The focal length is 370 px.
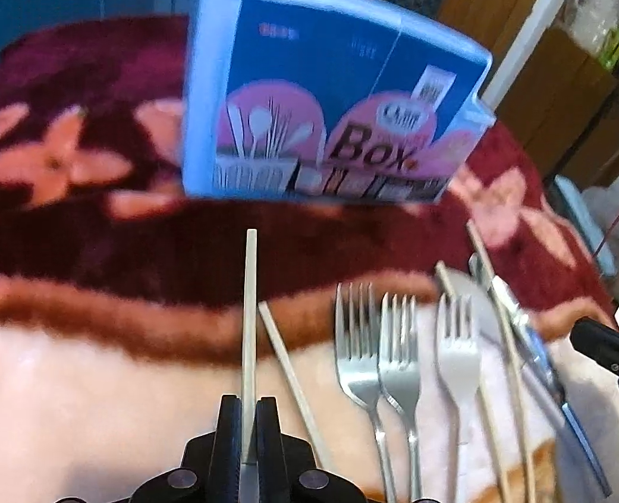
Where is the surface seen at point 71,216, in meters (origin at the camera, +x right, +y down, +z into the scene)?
(-0.123, -0.023, 0.164)

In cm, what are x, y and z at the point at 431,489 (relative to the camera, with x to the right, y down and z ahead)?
(6.1, 10.5, 13.7)

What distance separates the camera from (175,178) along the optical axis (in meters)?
0.218

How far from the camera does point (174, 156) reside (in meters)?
0.223

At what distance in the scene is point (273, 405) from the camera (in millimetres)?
109

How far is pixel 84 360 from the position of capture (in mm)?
126

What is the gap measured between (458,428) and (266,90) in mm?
180

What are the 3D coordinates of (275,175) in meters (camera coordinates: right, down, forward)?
(-0.018, -0.042, 0.197)

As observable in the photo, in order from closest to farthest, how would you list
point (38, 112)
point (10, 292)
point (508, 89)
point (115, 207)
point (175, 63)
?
point (10, 292) < point (115, 207) < point (38, 112) < point (175, 63) < point (508, 89)

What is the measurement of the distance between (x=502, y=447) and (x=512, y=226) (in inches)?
7.08

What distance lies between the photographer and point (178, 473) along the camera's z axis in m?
0.069

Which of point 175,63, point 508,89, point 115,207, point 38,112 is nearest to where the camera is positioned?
point 115,207

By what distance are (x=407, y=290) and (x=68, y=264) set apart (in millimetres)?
175

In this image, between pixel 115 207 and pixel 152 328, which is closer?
pixel 152 328

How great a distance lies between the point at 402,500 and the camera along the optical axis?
0.131 m

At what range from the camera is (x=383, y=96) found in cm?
16.5

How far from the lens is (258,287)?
170 millimetres

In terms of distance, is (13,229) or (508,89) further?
(508,89)

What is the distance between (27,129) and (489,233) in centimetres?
34.5

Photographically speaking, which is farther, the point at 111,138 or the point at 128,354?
the point at 111,138

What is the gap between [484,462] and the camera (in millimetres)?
152

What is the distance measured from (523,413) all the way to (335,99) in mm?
197

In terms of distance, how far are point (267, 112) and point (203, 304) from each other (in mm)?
93
